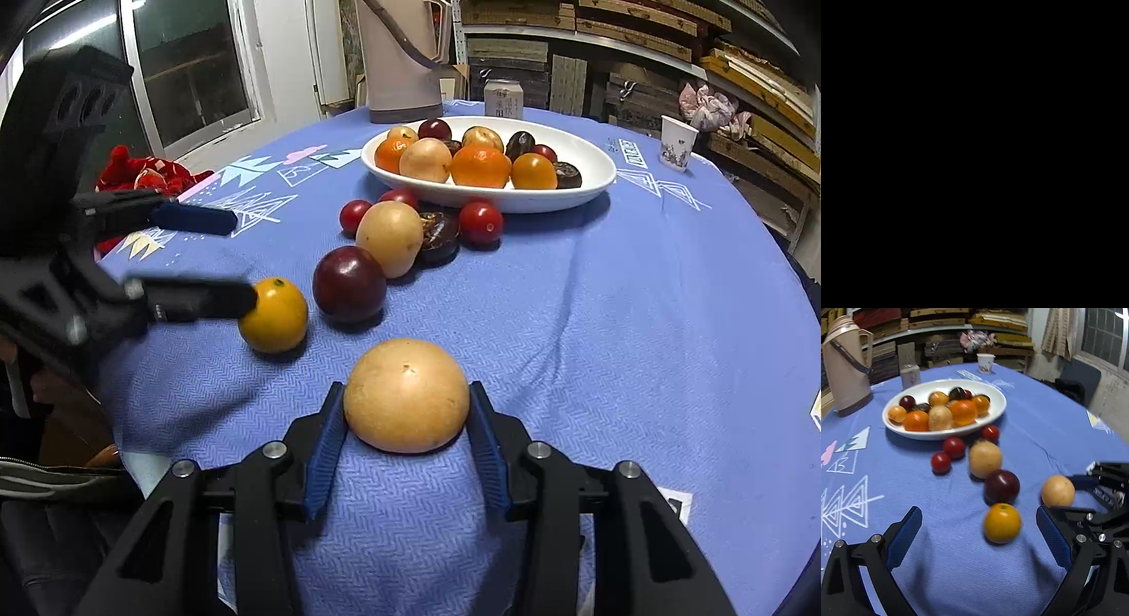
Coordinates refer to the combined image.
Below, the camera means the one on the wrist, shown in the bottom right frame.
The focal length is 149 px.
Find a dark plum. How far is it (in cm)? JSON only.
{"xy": [1002, 487], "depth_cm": 14.6}
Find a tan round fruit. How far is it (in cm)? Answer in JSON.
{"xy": [1058, 490], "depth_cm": 14.6}
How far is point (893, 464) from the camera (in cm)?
20.1
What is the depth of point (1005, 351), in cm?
120.3
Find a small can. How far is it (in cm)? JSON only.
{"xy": [909, 375], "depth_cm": 35.8}
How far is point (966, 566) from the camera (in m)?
0.118
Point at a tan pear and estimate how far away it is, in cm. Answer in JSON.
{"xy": [985, 459], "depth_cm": 16.5}
